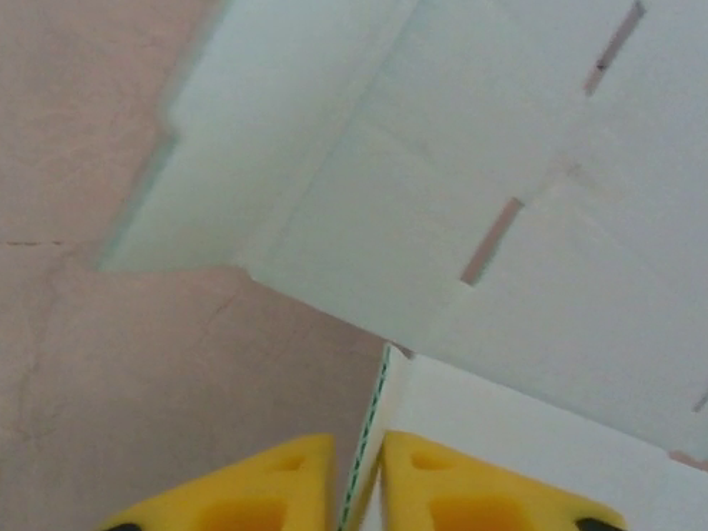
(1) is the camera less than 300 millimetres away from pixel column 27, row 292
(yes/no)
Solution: yes
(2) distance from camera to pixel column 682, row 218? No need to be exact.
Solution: 15 centimetres
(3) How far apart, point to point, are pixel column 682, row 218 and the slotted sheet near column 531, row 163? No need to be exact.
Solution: 6 centimetres
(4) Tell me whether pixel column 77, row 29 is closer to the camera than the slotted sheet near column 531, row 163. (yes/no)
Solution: no
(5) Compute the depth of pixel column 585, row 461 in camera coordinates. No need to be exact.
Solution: 16 centimetres
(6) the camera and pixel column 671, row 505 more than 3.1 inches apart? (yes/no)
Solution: yes
